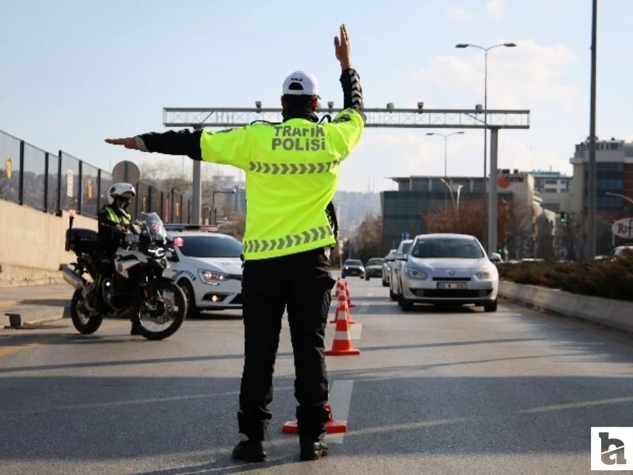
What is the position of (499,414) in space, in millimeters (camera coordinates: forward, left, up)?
(8312, -1221, -1187)

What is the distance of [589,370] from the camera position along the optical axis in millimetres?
11529

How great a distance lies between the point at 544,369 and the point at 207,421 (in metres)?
4.54

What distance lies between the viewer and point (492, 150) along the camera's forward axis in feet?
192

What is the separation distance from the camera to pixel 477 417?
26.8 feet

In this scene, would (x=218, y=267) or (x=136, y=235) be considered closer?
(x=136, y=235)

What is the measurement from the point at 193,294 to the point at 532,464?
13.5 m

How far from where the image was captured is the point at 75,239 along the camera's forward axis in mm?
14674

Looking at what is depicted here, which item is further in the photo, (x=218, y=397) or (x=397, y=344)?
(x=397, y=344)

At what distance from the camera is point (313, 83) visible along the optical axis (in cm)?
683

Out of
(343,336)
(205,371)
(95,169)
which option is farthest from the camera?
(95,169)

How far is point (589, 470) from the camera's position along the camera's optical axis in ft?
21.0

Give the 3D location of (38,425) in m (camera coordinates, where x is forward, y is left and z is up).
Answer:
(7.72, 1.73, -1.17)

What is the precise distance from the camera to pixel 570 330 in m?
18.1

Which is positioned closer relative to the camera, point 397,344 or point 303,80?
point 303,80

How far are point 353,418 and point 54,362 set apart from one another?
4.46 m

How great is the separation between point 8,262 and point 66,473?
22.8 m

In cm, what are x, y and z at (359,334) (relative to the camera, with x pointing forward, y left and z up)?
(1636, -57, -127)

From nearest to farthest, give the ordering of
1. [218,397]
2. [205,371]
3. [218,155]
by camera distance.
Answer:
[218,155] → [218,397] → [205,371]

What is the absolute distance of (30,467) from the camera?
635cm

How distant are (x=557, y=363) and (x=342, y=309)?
2390mm

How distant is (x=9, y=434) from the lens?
24.2 ft

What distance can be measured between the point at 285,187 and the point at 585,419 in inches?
109
